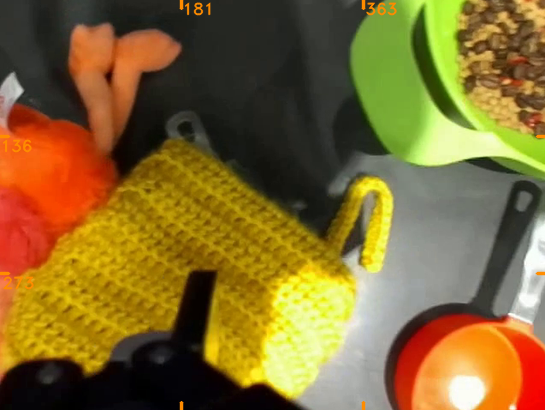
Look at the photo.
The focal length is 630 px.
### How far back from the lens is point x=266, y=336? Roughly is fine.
283 millimetres.

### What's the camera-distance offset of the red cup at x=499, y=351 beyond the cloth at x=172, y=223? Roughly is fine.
93 millimetres.

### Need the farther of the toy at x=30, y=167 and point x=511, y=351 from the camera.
Point x=511, y=351.

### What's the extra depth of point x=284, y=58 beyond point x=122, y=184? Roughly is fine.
75 millimetres.

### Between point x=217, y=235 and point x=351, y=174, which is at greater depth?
Point x=351, y=174.

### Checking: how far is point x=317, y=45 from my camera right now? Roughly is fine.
397 millimetres.

